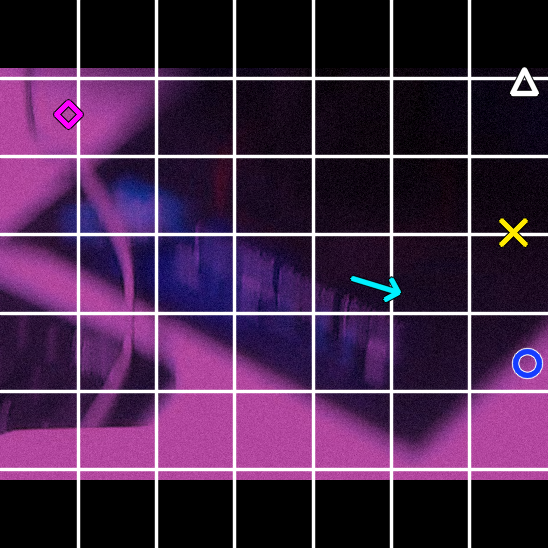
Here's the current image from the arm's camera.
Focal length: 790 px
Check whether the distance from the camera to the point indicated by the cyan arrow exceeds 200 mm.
yes

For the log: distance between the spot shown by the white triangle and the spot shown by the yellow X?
approximately 82 mm

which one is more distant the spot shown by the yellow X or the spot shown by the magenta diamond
the spot shown by the magenta diamond

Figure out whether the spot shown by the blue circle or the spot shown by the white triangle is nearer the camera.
the spot shown by the blue circle

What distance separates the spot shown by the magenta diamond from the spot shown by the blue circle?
approximately 307 mm

